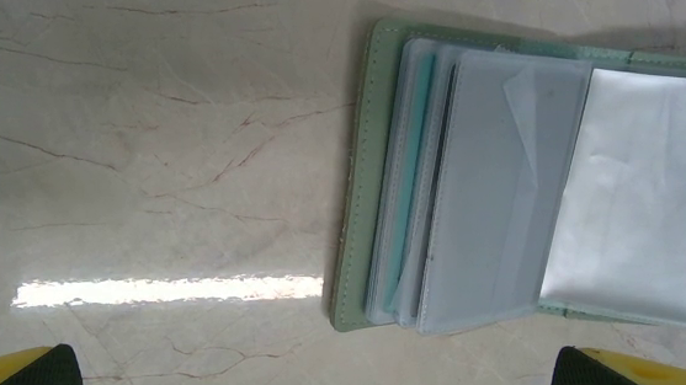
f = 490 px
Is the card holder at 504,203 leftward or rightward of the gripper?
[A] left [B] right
[B]
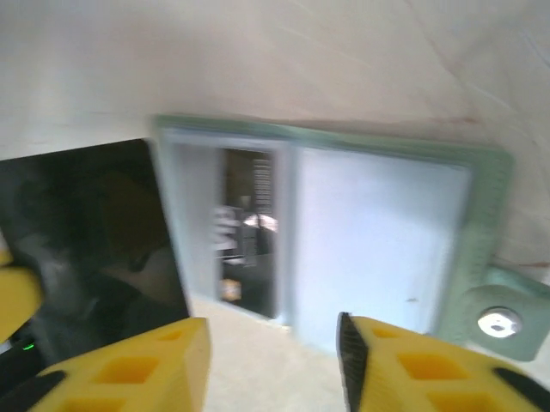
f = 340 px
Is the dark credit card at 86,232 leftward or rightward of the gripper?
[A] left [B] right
[A]
